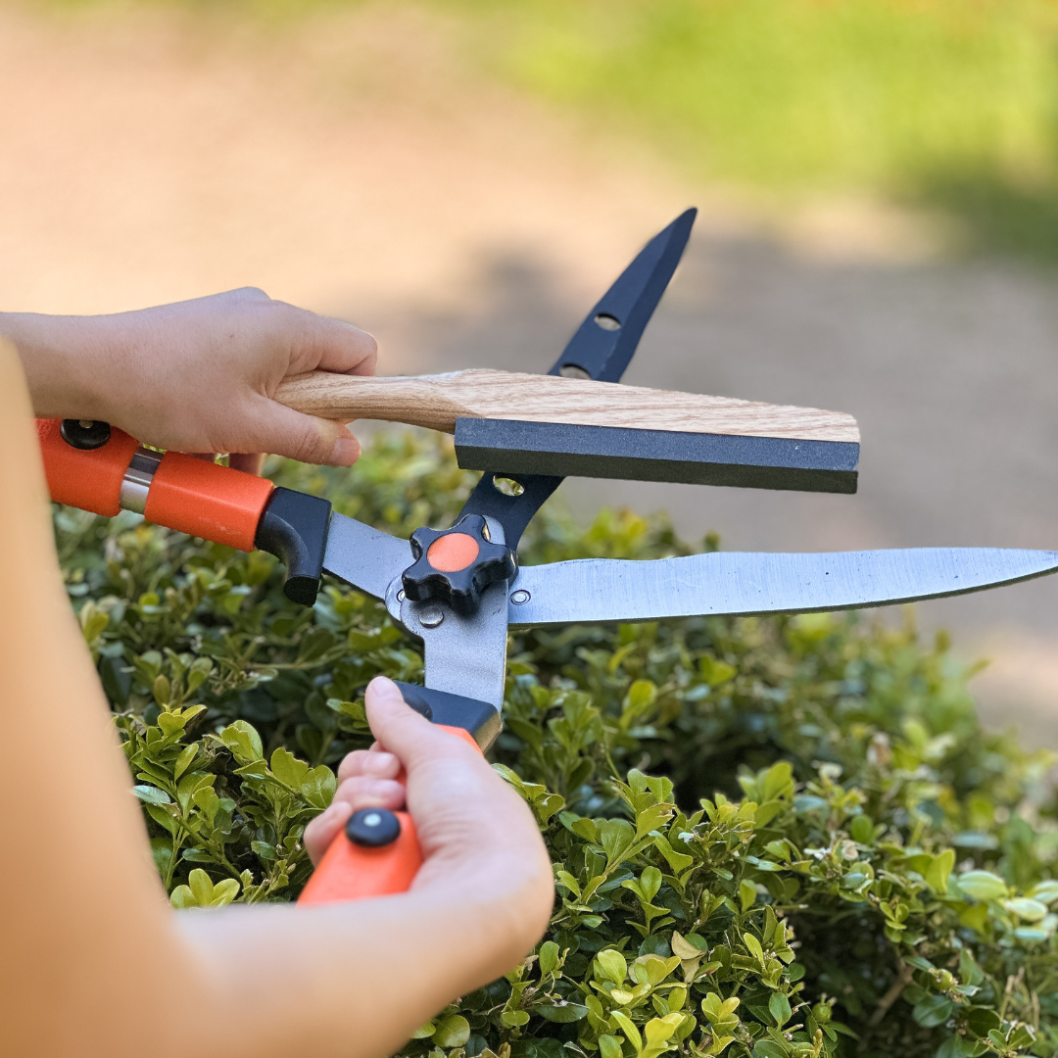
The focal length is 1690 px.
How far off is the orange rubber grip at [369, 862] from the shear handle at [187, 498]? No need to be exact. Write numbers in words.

Twenty centimetres.

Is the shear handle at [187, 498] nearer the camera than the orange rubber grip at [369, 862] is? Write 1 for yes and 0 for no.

0

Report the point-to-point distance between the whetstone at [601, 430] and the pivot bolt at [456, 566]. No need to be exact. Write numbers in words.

Eight centimetres.

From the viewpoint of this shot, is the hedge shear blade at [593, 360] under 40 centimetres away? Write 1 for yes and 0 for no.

0

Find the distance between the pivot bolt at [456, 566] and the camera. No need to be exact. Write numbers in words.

Sixty-five centimetres.

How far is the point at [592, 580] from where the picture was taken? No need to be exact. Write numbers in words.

Sixty-six centimetres.

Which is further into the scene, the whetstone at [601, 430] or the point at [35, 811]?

The whetstone at [601, 430].

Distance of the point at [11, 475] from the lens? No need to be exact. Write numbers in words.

Forty-four centimetres.

